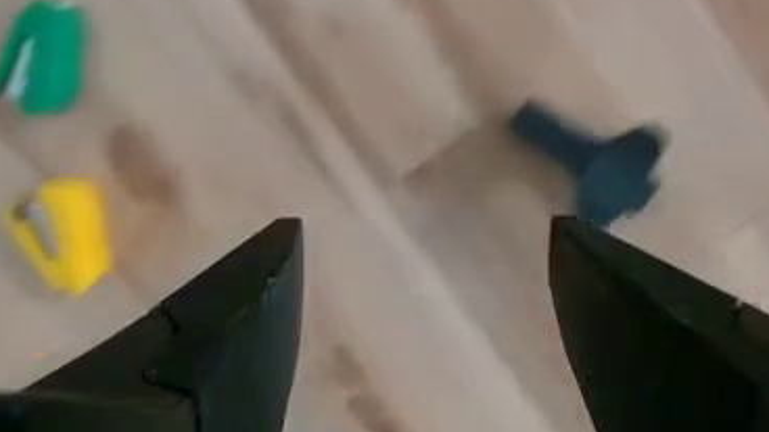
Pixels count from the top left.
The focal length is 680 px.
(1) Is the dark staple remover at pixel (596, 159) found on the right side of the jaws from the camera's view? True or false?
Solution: true
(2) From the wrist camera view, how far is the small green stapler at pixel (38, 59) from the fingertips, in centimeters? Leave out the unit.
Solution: 17.3
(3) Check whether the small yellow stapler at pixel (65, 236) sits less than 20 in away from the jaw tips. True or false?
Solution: true
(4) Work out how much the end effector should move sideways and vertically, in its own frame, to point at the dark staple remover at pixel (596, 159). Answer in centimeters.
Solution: right: 5.8; down: 2.7
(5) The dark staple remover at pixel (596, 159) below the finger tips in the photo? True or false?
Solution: false
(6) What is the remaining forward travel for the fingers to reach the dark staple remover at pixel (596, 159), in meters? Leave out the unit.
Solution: 0.096
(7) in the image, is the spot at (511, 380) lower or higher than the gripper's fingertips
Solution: lower
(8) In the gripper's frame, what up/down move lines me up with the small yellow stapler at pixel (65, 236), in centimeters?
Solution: down: 6.1
